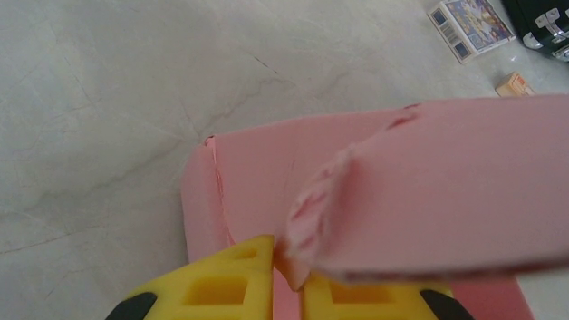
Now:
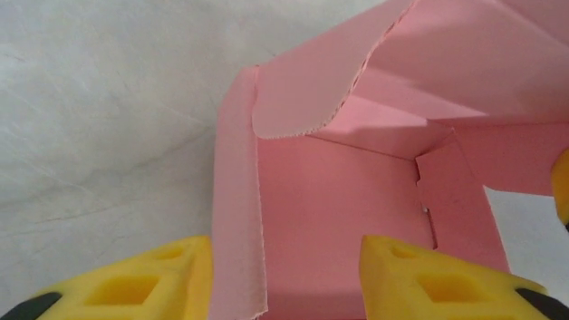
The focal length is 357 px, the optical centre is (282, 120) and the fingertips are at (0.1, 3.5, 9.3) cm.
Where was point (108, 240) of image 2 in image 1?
[57, 276]
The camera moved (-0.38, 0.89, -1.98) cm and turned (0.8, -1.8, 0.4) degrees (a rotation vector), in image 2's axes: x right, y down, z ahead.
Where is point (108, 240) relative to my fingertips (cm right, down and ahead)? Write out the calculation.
Same point in image 1: (57, 276)
Lens distortion: small
Corrected for the turn = (57, 276) rotated by (-0.8, 1.8, -0.4) degrees = (72, 280)
Parallax in y = 280 − 240 = 40 px
Pixels from centre = 280 − 120 = 160 px
Depth = (focal length × move down − pixels from centre × move ahead) / parallax = (357 × 0.89 − 160 × (-1.98)) / 40 = (317.73 − (-316.8)) / 40 = 634.53 / 40 = 15.9 cm
Right of the camera ≈ -7.9 cm
Down from the camera ≈ 5.4 cm
Offset = (right, down, depth) − fingertips = (-7.9, 5.4, 15.9) − (0.1, 3.5, 9.3) = (-8.0, 1.9, 6.6) cm
Would the fingertips close on that exact spot? no
